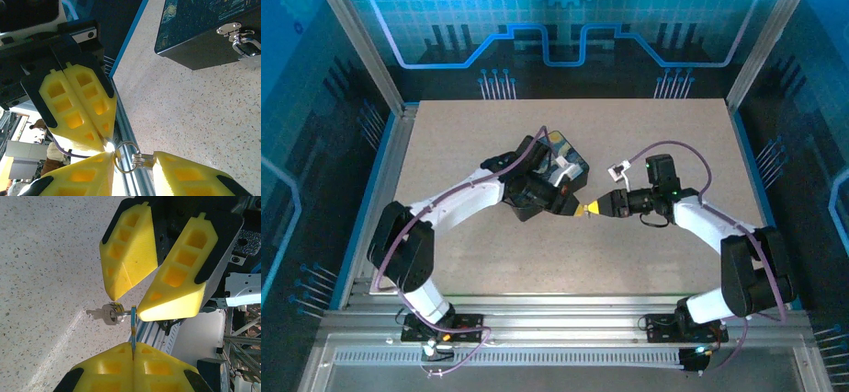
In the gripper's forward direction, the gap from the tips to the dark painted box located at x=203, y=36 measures 12.6 centimeters.
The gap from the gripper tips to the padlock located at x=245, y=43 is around 17.2 centimeters.
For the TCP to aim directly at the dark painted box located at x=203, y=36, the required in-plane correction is 8.1 centimeters right and 5.6 centimeters up.
